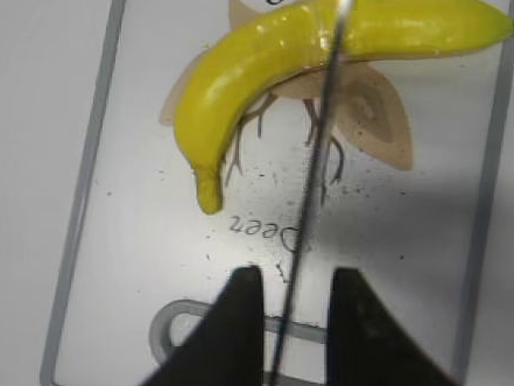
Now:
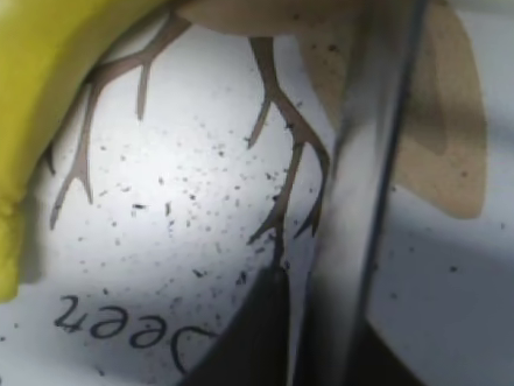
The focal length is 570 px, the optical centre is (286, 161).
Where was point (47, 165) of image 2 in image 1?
[222, 159]
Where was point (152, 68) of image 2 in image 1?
[263, 116]
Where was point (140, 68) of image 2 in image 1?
[258, 116]
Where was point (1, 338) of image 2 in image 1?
[207, 237]
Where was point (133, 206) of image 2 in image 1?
[259, 175]
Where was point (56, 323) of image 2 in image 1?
[230, 229]
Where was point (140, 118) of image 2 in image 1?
[259, 137]
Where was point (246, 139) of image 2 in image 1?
[305, 143]
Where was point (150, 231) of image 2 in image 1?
[267, 186]
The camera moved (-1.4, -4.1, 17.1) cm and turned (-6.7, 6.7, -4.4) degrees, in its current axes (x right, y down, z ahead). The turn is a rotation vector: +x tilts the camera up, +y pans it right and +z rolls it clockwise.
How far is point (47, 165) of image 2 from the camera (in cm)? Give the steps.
Match in image 1: (222, 159)
Lens distortion: small
Corrected for the turn = (222, 159) rotated by (6.7, -6.7, 4.4) degrees = (155, 84)
Disparity in x = 155 - 47 = 108 px
Pixels from centre = 155 - 286 = -131 px
Depth = (focal length * move right - pixels from centre * move ahead) / disparity = (570 * (-1.4) - (-131) * 17.1) / 108 = (-798 - (-2240.1)) / 108 = 1442.1 / 108 = 13.4 cm
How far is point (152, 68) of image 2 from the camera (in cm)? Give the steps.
Match in image 1: (263, 116)
Lens distortion: small
Corrected for the turn = (263, 116) rotated by (6.7, -6.7, 4.4) degrees = (201, 43)
Disparity in x = 201 - 152 = 49 px
Pixels from centre = 201 - 286 = -85 px
Depth = (focal length * move right - pixels from centre * move ahead) / disparity = (570 * (-1.4) - (-85) * 17.1) / 49 = (-798 - (-1453.5)) / 49 = 655.5 / 49 = 13.4 cm
